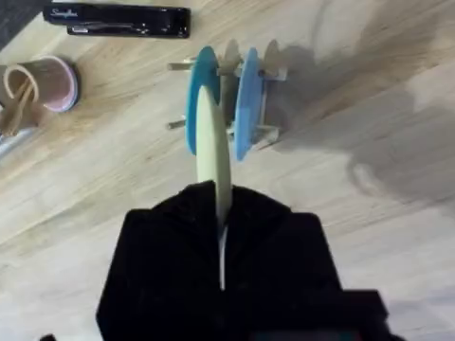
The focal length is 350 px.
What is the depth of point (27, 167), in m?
0.589
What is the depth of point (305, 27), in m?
0.374
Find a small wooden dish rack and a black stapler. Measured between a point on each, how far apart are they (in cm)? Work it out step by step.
Small wooden dish rack: pixel (263, 133), depth ≈ 41.2 cm
Black stapler: pixel (117, 19), depth ≈ 40.5 cm
Offset in the image plane ≈ 21.8 cm
Depth offset = 41.2 - 40.5 = 0.7 cm
Straight-line distance = sqrt(offset in the image plane^2 + depth offset^2) = sqrt(21.8^2 + 0.7^2) = 21.8 cm
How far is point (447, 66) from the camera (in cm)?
33.5
